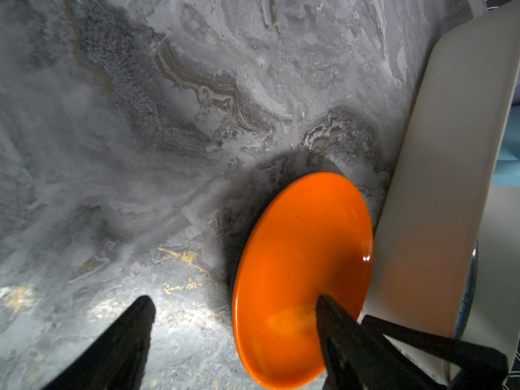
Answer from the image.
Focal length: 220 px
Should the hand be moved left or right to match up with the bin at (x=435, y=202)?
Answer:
right
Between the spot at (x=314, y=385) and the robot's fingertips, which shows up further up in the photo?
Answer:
the robot's fingertips
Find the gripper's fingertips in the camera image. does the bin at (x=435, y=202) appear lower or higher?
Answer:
higher
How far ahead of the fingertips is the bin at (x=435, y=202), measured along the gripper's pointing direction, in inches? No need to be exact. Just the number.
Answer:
4
